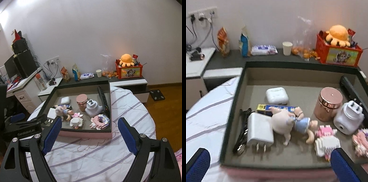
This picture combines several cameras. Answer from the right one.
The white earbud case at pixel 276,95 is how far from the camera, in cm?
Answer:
29.7
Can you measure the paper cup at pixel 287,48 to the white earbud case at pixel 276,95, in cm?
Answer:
84.4
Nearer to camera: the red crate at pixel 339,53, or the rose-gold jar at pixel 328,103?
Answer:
rose-gold jar
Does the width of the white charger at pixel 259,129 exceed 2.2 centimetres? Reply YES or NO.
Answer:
YES
